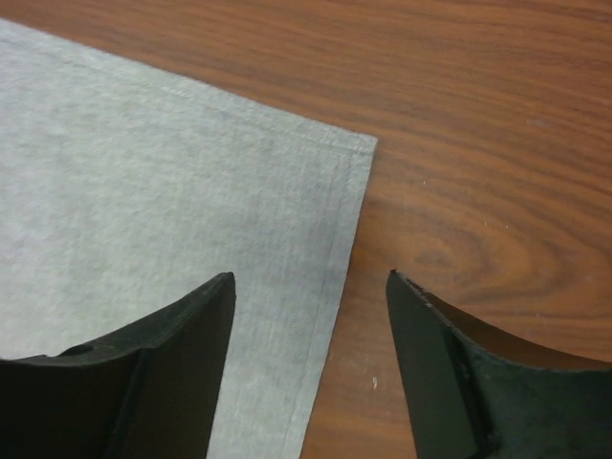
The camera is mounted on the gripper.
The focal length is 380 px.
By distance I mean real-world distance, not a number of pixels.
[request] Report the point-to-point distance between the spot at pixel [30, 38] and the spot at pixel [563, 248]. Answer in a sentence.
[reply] The spot at pixel [30, 38] and the spot at pixel [563, 248] are 29.3 centimeters apart.
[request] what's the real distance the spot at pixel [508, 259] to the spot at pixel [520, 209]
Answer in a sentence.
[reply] In the real scene, the spot at pixel [508, 259] and the spot at pixel [520, 209] are separated by 2.7 centimeters, point to point.
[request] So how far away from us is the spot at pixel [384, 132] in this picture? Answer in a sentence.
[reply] The range from the camera to the spot at pixel [384, 132] is 19.0 centimeters.
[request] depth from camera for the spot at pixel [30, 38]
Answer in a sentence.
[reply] The camera depth at the spot at pixel [30, 38] is 18.5 centimeters.
